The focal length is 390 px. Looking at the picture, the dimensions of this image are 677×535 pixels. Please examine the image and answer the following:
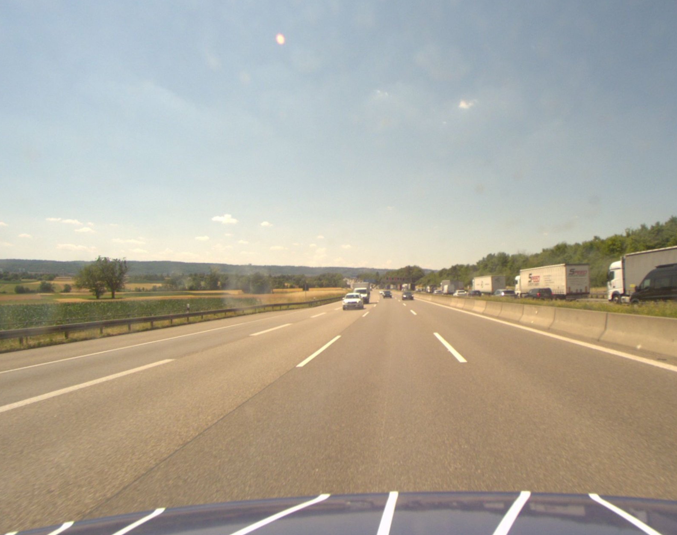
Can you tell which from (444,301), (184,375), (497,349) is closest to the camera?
(184,375)

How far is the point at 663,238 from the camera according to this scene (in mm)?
52578

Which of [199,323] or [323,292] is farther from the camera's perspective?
[323,292]

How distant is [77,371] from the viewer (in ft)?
35.1

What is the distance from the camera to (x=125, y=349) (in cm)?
1481

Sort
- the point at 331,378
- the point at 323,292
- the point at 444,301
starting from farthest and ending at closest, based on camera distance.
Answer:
the point at 323,292 → the point at 444,301 → the point at 331,378

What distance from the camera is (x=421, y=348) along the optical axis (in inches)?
428

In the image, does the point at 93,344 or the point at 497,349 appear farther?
the point at 93,344

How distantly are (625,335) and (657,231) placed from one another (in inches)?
2461

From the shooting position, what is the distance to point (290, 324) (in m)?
22.9

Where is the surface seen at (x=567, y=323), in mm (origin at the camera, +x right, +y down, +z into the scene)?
(7646, 1838, 11795)

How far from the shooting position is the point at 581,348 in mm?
9375

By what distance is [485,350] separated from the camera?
32.3ft

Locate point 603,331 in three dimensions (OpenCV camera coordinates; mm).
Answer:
(7336, 1733, 9669)

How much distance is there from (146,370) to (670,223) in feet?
231

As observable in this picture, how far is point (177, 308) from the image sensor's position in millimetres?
40570

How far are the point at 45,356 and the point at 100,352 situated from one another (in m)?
1.50

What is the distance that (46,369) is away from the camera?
1128 cm

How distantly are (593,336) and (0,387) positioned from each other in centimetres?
1424

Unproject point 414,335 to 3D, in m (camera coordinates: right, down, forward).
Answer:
(2.95, 2.56, 14.23)

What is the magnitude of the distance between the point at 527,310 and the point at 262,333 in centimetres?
1194

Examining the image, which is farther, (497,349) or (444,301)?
(444,301)

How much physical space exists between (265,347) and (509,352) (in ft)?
25.6
